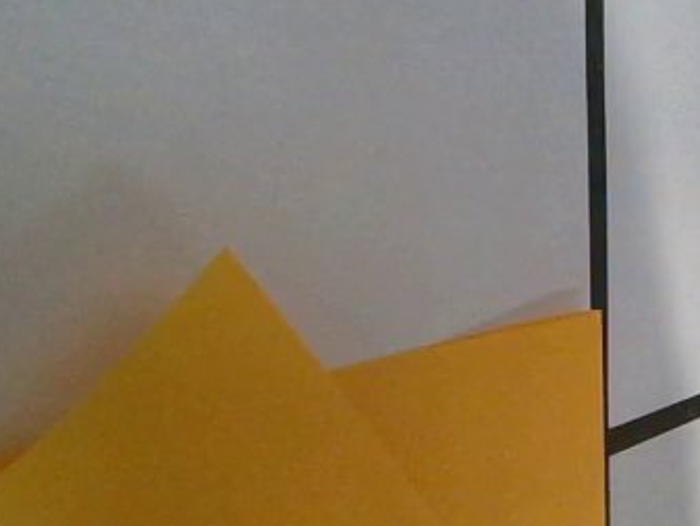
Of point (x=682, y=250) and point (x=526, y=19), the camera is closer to point (x=526, y=19).
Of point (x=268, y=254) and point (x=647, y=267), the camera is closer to point (x=268, y=254).
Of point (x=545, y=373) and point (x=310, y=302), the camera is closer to point (x=310, y=302).
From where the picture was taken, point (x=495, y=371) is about 0.09 m away.
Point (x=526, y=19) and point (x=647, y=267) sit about 0.04 m from each other.
